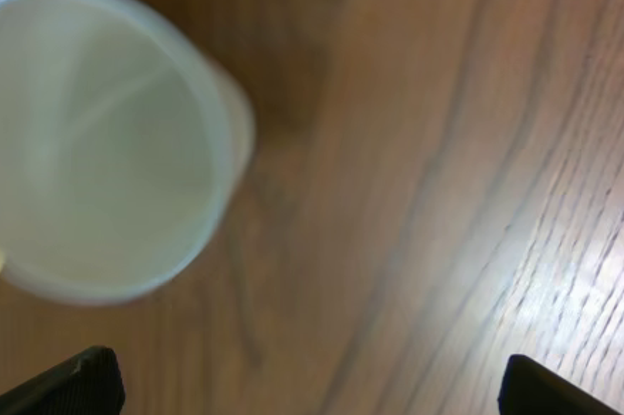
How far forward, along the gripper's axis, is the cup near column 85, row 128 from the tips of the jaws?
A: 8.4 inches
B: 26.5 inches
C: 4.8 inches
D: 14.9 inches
C
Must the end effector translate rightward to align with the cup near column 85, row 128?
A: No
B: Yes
A
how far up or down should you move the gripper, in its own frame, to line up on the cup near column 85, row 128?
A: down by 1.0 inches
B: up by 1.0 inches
B
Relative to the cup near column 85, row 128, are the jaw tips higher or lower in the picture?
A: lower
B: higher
A
